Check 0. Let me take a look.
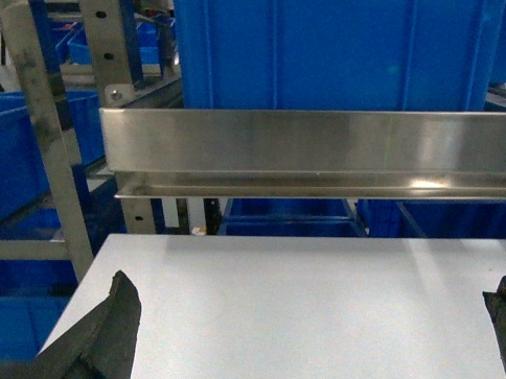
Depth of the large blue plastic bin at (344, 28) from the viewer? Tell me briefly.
41.7 cm.

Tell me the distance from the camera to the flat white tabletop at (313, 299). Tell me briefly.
It's about 45.4 cm away.

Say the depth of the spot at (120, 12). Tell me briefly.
Maybe 53.1 cm.

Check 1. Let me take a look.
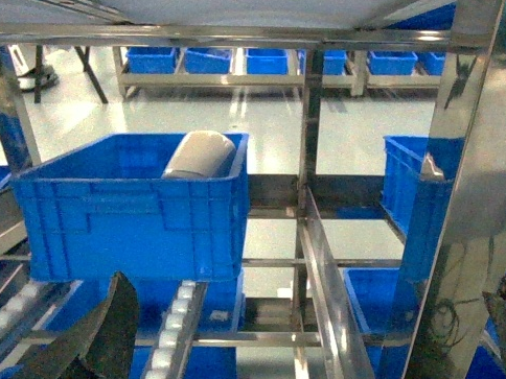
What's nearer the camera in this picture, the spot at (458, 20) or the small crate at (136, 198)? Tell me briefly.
The spot at (458, 20).

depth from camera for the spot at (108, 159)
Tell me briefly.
Close to 95.3 cm.

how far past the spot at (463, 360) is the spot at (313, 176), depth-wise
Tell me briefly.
Depth difference is 78.8 cm.

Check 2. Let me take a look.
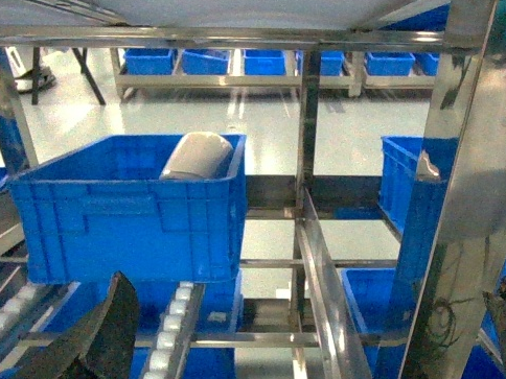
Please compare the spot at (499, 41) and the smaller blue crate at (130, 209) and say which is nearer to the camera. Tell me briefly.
The spot at (499, 41) is closest.

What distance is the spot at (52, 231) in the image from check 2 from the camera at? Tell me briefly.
Maybe 62.0 cm.

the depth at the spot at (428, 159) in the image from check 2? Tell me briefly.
Its depth is about 19.6 cm.

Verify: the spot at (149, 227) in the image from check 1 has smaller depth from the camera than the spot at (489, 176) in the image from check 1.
No

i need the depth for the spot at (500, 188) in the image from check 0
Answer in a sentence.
The camera is 46.9 cm from the spot at (500, 188) in the image from check 0.

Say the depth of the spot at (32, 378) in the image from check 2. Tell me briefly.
I'd say 7.0 cm.

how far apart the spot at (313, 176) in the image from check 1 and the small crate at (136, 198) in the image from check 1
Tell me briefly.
I'd say 52.3 cm.

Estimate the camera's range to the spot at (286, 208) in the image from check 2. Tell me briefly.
Looks like 104.2 cm.

